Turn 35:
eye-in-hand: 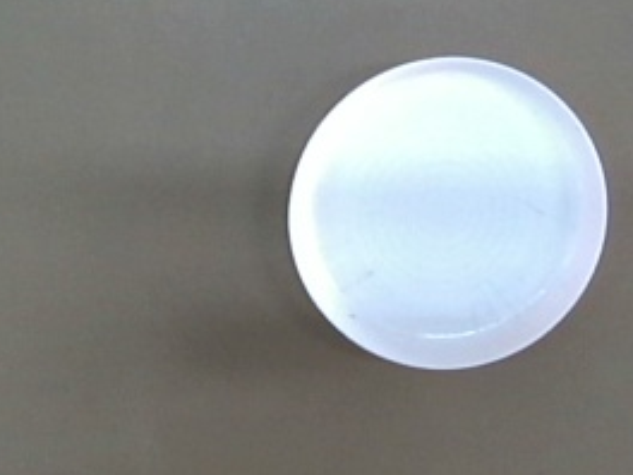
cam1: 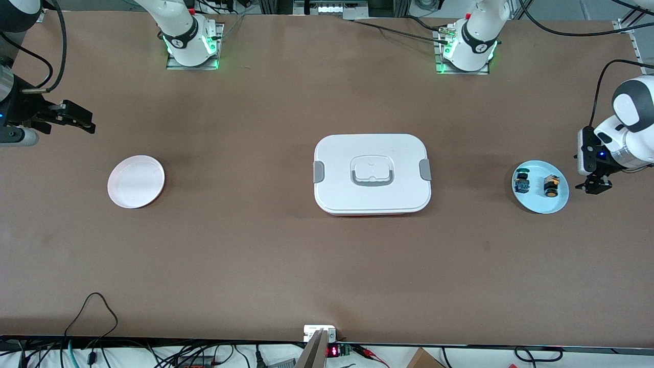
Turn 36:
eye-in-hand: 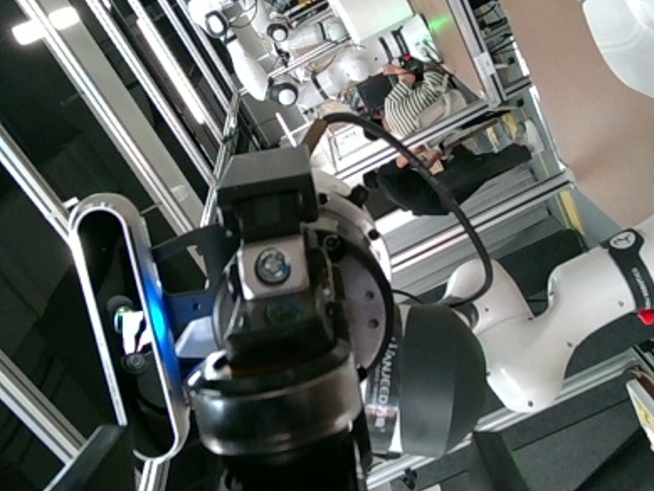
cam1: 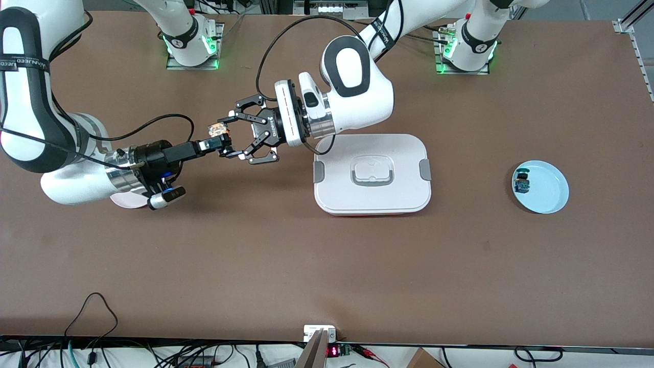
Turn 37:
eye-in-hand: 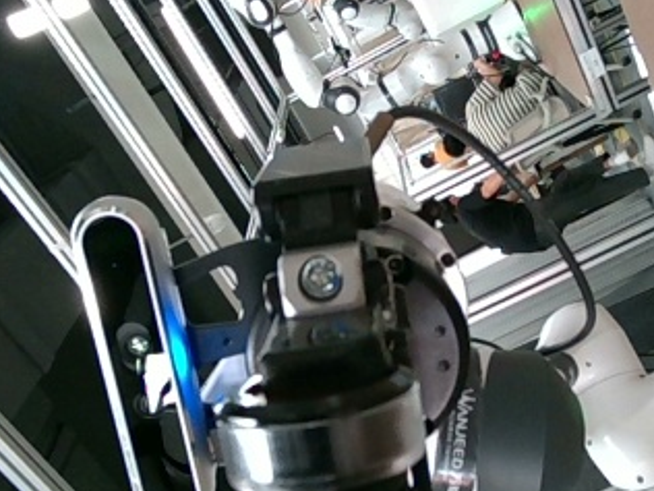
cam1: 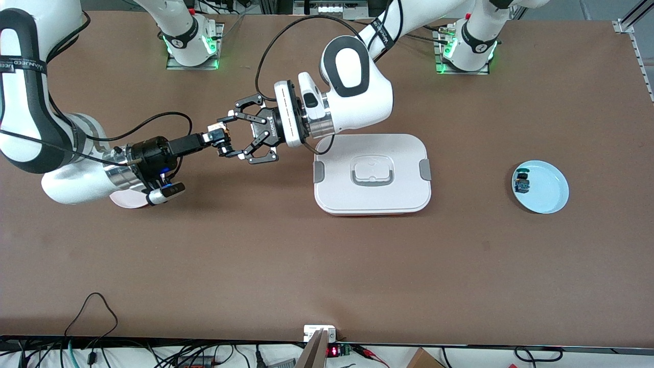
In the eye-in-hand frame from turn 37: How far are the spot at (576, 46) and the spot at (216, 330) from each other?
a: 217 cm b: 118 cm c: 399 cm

a

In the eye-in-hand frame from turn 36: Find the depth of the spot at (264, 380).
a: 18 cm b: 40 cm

a

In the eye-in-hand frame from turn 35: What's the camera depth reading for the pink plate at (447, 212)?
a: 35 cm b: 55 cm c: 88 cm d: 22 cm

b

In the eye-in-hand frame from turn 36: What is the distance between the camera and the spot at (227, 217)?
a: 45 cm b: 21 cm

b

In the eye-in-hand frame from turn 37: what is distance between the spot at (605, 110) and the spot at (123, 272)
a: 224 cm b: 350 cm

a

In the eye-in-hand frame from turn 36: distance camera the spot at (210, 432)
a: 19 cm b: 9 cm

a

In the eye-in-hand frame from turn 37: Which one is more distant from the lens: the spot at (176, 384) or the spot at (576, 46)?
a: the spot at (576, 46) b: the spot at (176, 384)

a

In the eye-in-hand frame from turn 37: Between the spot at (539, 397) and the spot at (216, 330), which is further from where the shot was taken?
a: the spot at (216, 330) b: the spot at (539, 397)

b

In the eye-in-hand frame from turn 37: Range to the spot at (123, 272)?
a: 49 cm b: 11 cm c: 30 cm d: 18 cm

c

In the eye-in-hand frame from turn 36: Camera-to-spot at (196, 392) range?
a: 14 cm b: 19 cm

b

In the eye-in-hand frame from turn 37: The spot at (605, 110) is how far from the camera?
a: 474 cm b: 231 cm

b

